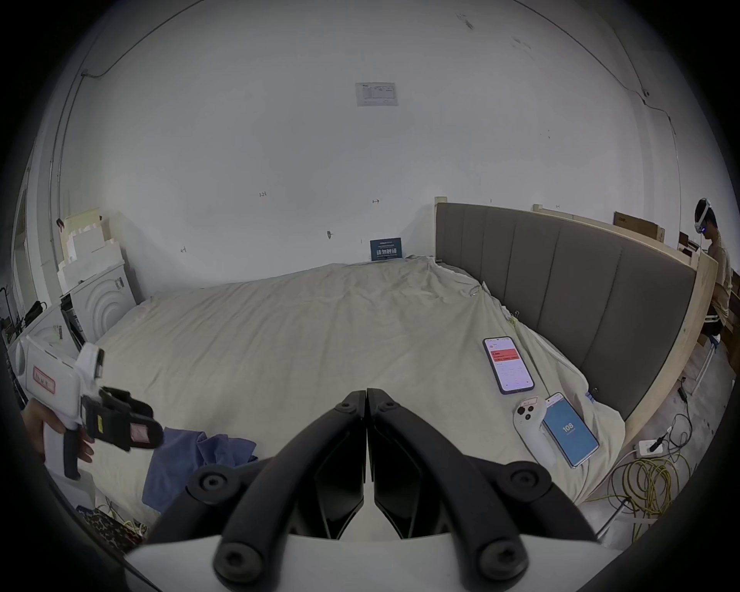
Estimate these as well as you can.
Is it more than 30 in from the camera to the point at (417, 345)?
Nope.

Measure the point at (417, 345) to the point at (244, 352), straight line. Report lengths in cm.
45.9 cm.

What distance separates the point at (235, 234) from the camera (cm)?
107.3 cm.

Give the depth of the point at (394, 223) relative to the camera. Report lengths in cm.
116.9 cm.

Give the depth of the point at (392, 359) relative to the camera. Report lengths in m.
0.473 m.

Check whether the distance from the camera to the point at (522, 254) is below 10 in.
Nope.

